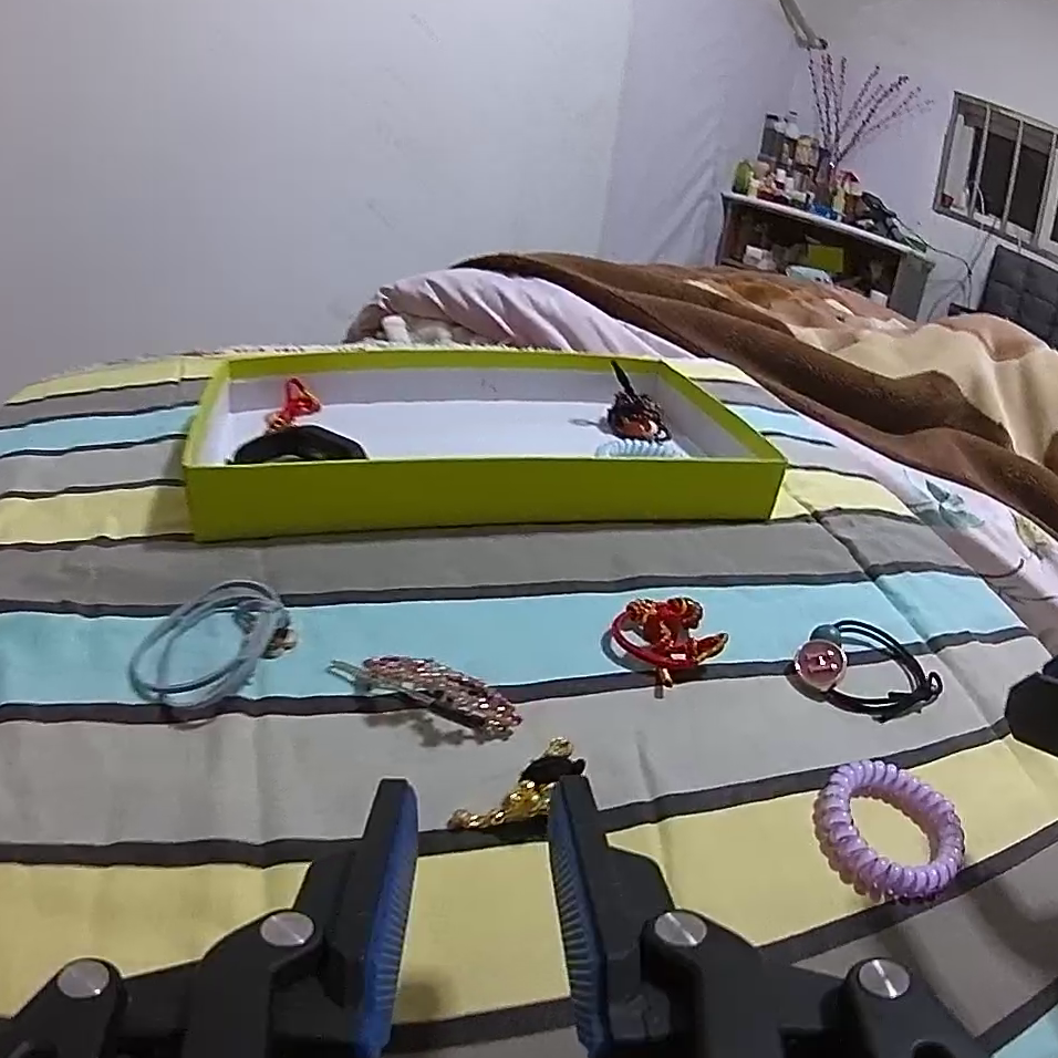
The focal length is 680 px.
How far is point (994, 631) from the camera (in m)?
0.27
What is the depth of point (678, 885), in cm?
16.4
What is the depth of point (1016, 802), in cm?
18.8
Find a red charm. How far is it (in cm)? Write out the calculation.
Position in the image: (670, 647)
Endpoints: (637, 600), (696, 666)
Size in pixels = √((696 − 637)² + (666 − 600)²) = 89 px
Real size ≈ 3.2 cm
Distance from the camera = focal length × real size / size in pixels = 680 × 3.2 / 89 = 24.4 cm
